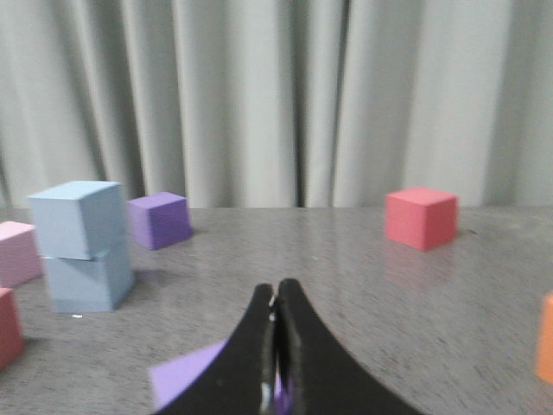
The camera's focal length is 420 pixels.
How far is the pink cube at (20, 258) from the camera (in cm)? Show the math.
Real span: about 7.1 cm
Opposite edges: (20, 223), (20, 283)
Span in pixels = 283 - 223 = 60 px
Depth = focal length * real span / span in pixels = 420 * 7.1 / 60 = 49.7 cm
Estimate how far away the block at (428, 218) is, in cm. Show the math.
Real span: about 8.5 cm
Opposite edges: (386, 217), (456, 219)
Span in pixels = sqrt((456 - 386)^2 + (219 - 217)^2) = 70 px
Depth = focal length * real span / span in pixels = 420 * 8.5 / 70 = 51.0 cm
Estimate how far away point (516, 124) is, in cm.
66.0
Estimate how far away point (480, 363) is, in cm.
32.2
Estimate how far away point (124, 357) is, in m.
0.356
